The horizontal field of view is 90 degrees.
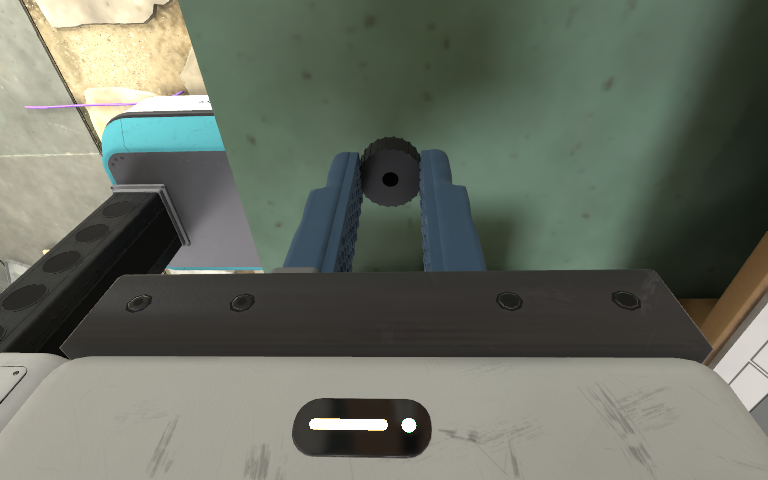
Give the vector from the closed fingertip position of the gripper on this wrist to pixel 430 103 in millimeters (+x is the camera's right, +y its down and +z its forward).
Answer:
(22, -44, 42)

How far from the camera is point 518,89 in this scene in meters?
0.197

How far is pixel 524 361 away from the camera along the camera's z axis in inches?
2.41

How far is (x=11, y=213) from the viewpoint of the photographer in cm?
131.6

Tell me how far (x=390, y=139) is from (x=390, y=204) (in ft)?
0.088

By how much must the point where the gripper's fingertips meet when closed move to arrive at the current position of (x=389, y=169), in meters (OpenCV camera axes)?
(-0.001, 0.000, -0.007)

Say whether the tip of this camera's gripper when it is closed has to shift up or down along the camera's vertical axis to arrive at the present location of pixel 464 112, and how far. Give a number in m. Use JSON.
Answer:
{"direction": "up", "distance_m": 0.040}

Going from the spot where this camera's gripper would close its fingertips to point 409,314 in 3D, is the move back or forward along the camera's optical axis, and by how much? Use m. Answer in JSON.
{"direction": "back", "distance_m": 0.091}

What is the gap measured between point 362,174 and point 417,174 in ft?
0.072

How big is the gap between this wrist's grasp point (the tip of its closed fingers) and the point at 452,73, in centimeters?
7.1

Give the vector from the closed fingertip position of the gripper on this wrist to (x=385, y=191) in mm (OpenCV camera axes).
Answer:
(-2, 8, -1)

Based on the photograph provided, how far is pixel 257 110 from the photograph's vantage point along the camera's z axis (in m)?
0.209

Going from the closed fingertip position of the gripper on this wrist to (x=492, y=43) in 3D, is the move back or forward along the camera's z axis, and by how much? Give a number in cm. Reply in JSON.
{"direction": "forward", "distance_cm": 2.3}

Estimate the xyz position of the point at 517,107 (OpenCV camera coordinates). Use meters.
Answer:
(0.070, -0.069, 0.203)

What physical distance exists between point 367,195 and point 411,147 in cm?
2.7

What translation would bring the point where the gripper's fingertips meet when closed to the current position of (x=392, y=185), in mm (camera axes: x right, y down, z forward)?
(1, 6, -2)

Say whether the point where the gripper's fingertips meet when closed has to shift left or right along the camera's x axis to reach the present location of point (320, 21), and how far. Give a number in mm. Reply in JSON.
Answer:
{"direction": "left", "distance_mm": 33}

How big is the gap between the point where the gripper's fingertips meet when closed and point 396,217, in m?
0.088

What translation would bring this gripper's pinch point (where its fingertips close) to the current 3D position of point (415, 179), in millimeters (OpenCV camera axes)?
(10, 4, -5)

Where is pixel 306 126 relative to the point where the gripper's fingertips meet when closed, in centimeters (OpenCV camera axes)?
(-4.6, -3.4, 5.2)
